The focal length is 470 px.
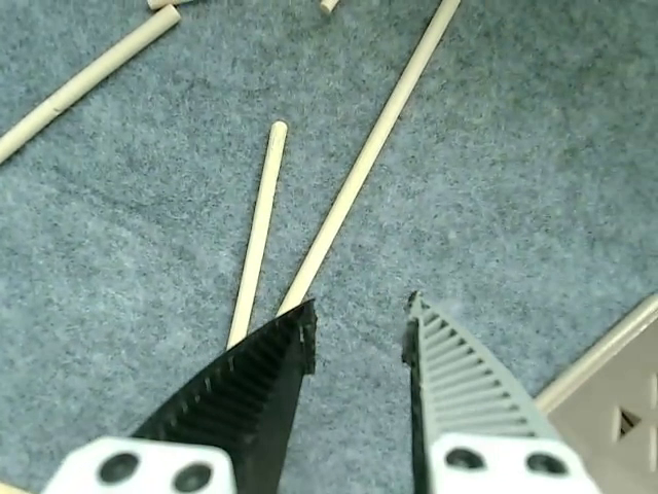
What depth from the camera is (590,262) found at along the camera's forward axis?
0.546 ft

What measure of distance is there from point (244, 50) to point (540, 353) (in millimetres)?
147

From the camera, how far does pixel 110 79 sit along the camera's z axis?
0.511ft

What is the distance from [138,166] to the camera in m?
0.16

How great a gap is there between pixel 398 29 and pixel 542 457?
5.36 inches

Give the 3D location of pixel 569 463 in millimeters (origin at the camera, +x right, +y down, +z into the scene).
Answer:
(38, 34, 72)

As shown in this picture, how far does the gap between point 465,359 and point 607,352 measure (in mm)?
95

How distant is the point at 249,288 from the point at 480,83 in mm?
105

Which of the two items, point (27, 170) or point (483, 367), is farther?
point (27, 170)

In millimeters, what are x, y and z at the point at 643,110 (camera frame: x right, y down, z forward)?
(113, -46, 164)

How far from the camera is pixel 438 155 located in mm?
161

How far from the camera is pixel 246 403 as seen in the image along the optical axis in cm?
9.3

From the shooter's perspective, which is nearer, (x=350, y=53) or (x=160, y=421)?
(x=160, y=421)

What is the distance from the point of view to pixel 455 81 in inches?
6.31

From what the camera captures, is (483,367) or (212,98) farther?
(212,98)

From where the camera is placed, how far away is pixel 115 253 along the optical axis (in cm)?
15.8

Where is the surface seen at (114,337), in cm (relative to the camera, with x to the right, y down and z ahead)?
(-7.0, 3.2, 15.9)

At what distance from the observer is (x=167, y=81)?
15.7cm

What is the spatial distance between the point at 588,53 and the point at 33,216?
196 millimetres

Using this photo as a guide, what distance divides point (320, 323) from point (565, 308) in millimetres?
88

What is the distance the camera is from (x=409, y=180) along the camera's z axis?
0.16 meters
